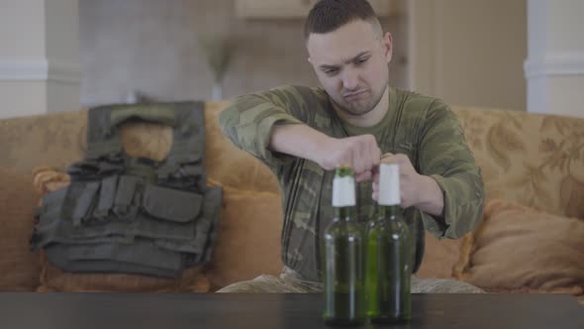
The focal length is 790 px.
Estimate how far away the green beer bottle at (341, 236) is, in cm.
123.9
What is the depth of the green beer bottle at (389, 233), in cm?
125.6
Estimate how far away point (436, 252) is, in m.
2.697
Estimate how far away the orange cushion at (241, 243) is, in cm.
276.6
